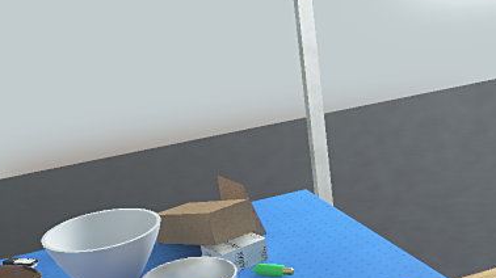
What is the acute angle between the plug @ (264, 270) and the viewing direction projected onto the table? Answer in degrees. around 63°
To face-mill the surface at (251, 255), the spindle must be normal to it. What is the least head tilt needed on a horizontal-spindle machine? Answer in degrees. around 0°
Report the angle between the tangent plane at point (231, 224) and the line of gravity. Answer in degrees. around 13°
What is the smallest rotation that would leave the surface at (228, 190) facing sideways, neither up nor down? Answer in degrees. around 0°
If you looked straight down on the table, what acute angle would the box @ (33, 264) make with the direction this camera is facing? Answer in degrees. around 63°
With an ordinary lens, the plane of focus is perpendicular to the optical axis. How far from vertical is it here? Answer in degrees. around 14°
